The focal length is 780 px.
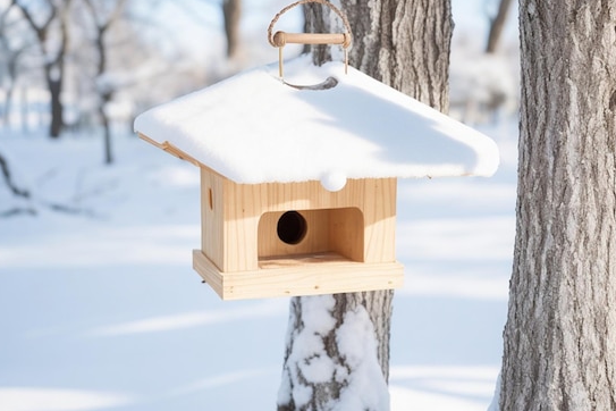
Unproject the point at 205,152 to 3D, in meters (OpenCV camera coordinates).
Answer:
(-0.25, -0.13, 1.94)

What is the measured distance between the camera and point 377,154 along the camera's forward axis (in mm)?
2030

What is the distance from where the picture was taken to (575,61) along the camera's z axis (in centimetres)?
221

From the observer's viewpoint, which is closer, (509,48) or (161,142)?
(161,142)

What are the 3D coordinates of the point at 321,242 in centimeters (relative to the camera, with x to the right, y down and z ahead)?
(4, 12, 257)

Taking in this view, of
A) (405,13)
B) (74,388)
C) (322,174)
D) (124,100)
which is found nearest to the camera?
(322,174)

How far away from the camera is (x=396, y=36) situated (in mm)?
2953

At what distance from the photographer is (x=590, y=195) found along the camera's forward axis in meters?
2.25

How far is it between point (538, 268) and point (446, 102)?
94cm

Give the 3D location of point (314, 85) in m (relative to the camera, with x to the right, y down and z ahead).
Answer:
(0.02, -0.36, 2.31)

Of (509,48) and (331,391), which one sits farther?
(509,48)

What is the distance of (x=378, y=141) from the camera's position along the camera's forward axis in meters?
2.08

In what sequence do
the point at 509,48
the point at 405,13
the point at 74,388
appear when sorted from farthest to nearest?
the point at 509,48 > the point at 74,388 > the point at 405,13

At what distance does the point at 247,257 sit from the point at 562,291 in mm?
933

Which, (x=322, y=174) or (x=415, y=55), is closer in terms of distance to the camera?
(x=322, y=174)

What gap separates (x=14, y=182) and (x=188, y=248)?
7.78 feet

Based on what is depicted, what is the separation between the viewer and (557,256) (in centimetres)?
231

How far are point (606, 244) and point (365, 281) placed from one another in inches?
27.6

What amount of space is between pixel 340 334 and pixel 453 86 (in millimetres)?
15304

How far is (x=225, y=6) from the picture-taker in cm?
1238

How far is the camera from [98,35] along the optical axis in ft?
52.5

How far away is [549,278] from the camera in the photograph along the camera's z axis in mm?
2334

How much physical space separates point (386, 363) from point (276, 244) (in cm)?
107
